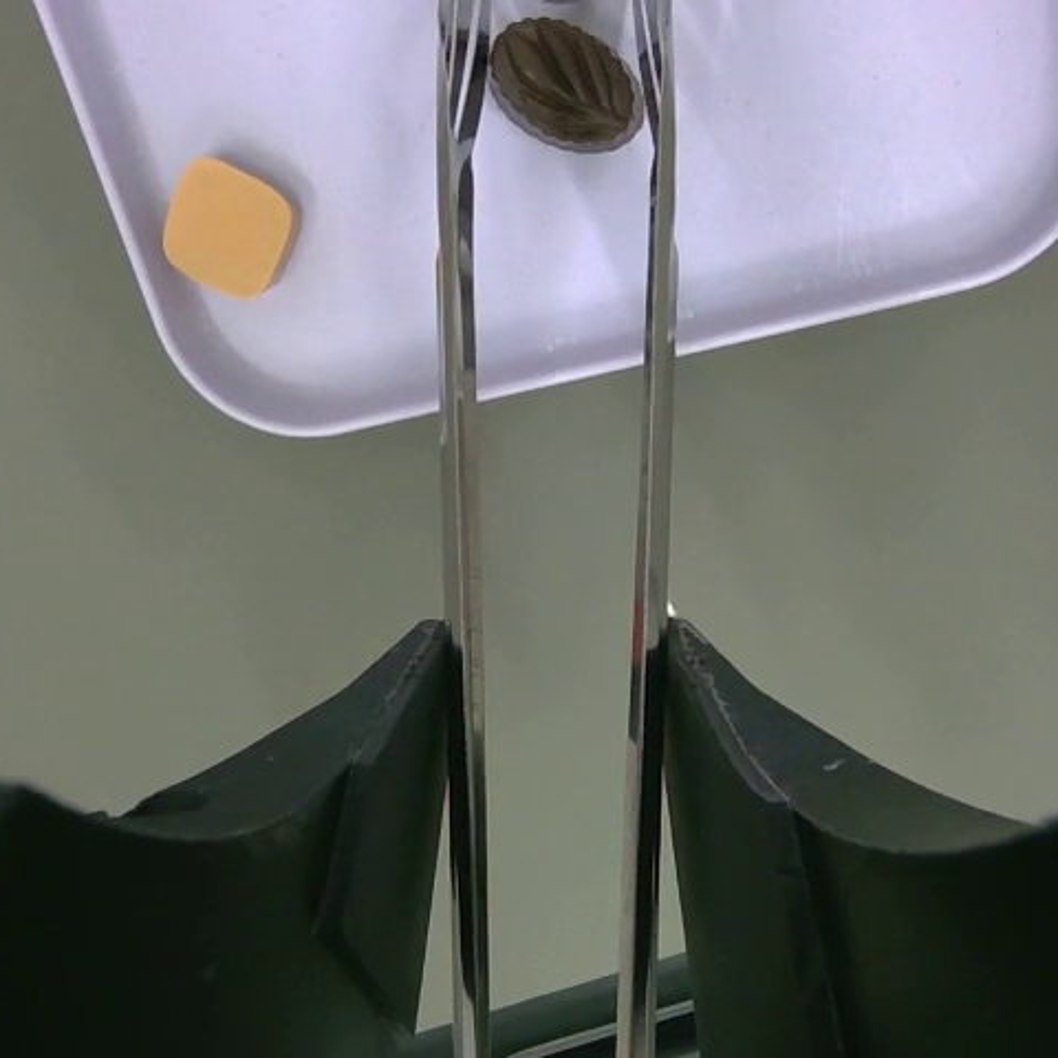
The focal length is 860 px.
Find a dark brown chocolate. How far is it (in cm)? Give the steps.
Pixel: (565, 87)
Endpoints: (524, 126), (607, 44)
Apparent size = √((607 - 524)² + (126 - 44)²) = 117 px
Physical size ≈ 2.4 cm
Depth = focal length × physical size / apparent size = 860 × 2.4 / 117 = 17.6 cm
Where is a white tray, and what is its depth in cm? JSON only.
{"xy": [887, 153], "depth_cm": 19.6}
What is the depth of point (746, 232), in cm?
20.2
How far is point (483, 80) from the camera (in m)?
0.192
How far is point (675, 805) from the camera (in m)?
0.125
